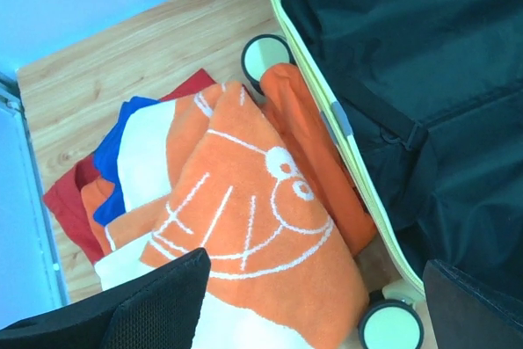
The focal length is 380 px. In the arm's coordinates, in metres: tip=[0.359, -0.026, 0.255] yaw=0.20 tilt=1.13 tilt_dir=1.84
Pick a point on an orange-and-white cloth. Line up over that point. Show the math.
Orange-and-white cloth: at (221, 198)
Spot straight below the gripper: (346, 287)
Offset right in the image ≈ -0.097 m
Offset up in the image ≈ 0.068 m
Image right, in the arm's axes = (cos(yaw), sin(yaw)) = (cos(0.20), sin(0.20)) = (0.980, 0.199)
Image up, in the arm's axes = (-sin(yaw), cos(yaw)) = (-0.199, 0.980)
Move = offset right × image right + offset up × image up = -0.097 × (0.980, 0.199) + 0.068 × (-0.199, 0.980) = (-0.109, 0.047) m
Target = tip + move = (0.359, -0.026) + (-0.109, 0.047) = (0.250, 0.021) m
Distance to move = √((-0.109)² + 0.047²) = 0.119 m
Lined up to begin with (within 0.02 m)? 0.119 ≥ 0.02, so no
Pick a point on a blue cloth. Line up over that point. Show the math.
Blue cloth: at (110, 209)
Spot straight below the gripper: (346, 287)
Offset right in the image ≈ -0.230 m
Offset up in the image ≈ 0.072 m
Image right, in the arm's axes = (cos(yaw), sin(yaw)) = (cos(0.20), sin(0.20)) = (0.980, 0.199)
Image up, in the arm's axes = (-sin(yaw), cos(yaw)) = (-0.199, 0.980)
Move = offset right × image right + offset up × image up = -0.230 × (0.980, 0.199) + 0.072 × (-0.199, 0.980) = (-0.240, 0.025) m
Target = tip + move = (0.359, -0.026) + (-0.240, 0.025) = (0.119, -0.001) m
Distance to move = √((-0.240)² + 0.025²) = 0.241 m
Lined up to begin with (within 0.02 m)? 0.241 ≥ 0.02, so no
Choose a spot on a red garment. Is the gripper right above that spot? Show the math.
Red garment: at (63, 202)
Spot straight below the gripper: (346, 287)
Offset right in the image ≈ -0.300 m
Offset up in the image ≈ 0.086 m
Image right, in the arm's axes = (cos(yaw), sin(yaw)) = (cos(0.20), sin(0.20)) = (0.980, 0.199)
Image up, in the arm's axes = (-sin(yaw), cos(yaw)) = (-0.199, 0.980)
Move = offset right × image right + offset up × image up = -0.300 × (0.980, 0.199) + 0.086 × (-0.199, 0.980) = (-0.311, 0.025) m
Target = tip + move = (0.359, -0.026) + (-0.311, 0.025) = (0.048, -0.001) m
Distance to move = √((-0.311)² + 0.025²) = 0.312 m
Lined up (within 0.02 m)? 0.312 ≥ 0.02, so no
